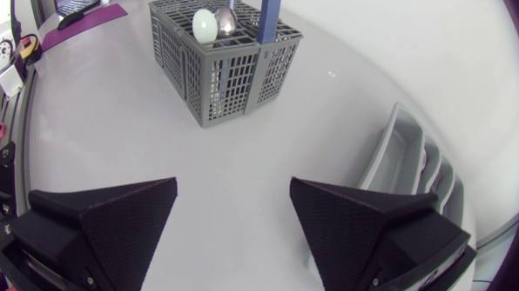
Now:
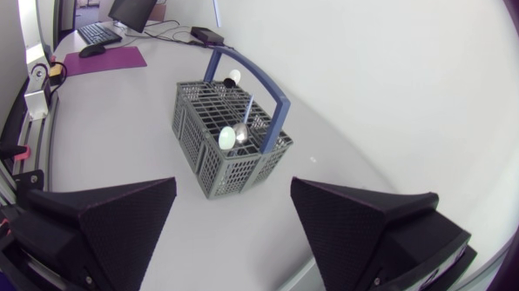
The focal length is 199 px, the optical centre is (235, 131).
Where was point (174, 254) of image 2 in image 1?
hidden
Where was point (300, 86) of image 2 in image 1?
[303, 6]
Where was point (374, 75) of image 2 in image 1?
out of view
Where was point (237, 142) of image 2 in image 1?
[222, 33]
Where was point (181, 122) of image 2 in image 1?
[159, 42]
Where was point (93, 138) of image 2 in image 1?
[69, 93]
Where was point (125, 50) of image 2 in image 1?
[105, 9]
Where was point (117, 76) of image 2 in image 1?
[96, 32]
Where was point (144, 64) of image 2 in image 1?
[125, 13]
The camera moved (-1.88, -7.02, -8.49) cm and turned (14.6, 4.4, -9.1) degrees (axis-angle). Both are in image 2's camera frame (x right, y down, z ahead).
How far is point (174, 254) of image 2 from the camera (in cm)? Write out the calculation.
Match in image 1: hidden, so can't triangulate
Depth by eye ≈ 24.3 cm
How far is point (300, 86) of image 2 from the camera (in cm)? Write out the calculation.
Match in image 1: (303, 6)
Lens distortion: too large to triangulate
Depth by eye ≈ 83.0 cm
